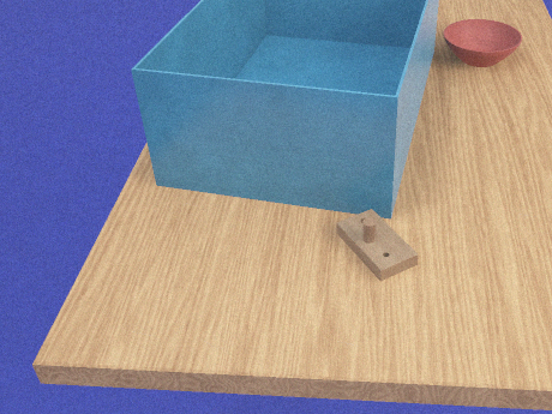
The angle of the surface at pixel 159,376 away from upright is 2°.
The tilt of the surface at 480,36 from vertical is 41°.
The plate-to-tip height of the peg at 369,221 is 2.2 centimetres.
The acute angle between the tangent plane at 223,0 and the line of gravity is 0°.
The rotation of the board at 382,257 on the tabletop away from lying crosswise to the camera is 63°.
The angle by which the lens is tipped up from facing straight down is 51°.
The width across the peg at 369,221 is 1.3 centimetres.
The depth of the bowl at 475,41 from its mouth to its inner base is 3.5 centimetres.
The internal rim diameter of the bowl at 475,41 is 10.9 centimetres.
